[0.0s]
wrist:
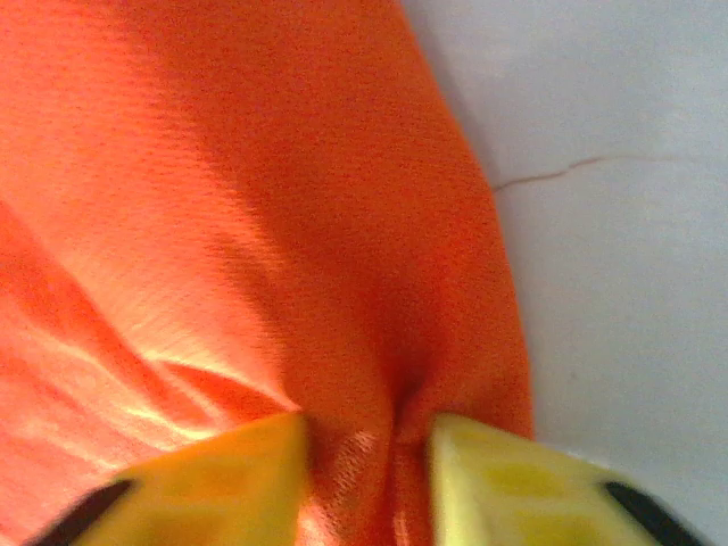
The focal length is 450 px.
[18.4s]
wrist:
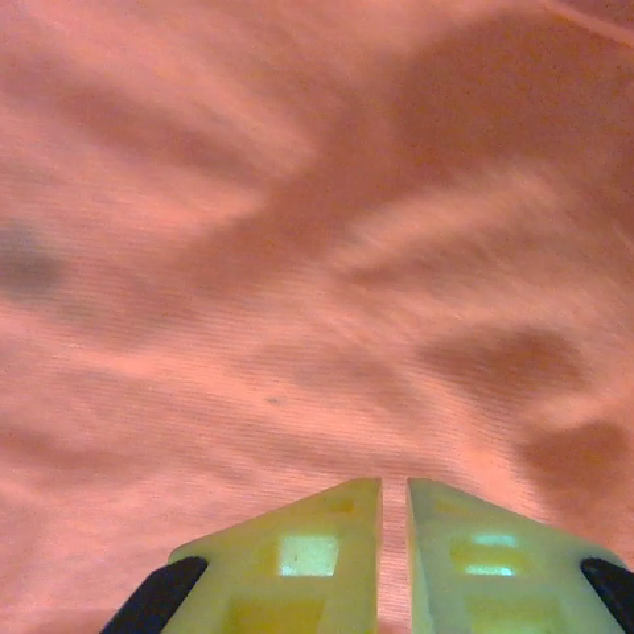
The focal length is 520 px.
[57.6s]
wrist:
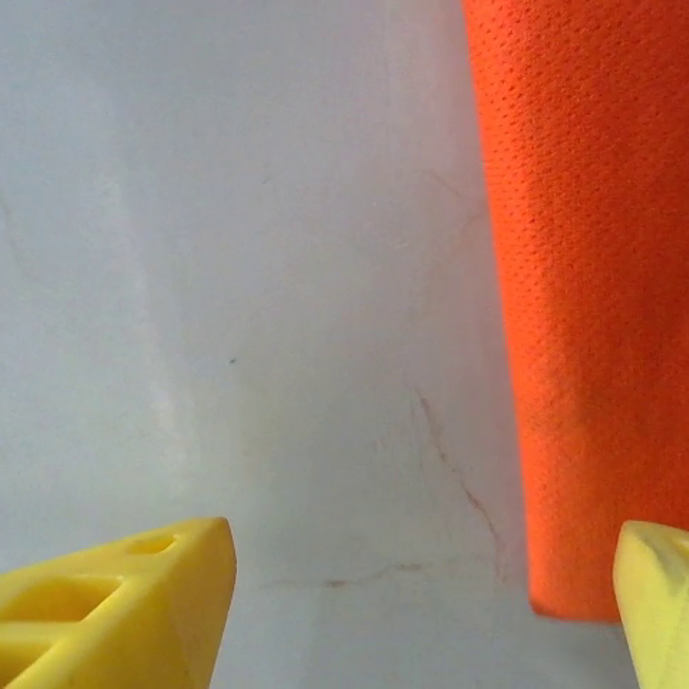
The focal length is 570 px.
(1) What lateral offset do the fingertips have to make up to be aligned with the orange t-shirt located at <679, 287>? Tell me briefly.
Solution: That's 0.044 m right.
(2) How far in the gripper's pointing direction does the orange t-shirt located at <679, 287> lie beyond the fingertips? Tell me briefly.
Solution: I'd say 0.025 m.
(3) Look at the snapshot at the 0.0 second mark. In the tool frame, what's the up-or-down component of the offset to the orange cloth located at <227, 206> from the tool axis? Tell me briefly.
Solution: Shift 0.046 m up to line up.
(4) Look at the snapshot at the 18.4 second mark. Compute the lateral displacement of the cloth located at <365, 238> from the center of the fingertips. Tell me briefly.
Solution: About 0.007 m left, I think.
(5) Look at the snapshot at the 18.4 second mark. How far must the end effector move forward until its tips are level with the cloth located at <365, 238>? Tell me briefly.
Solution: Around 0.040 m to go.
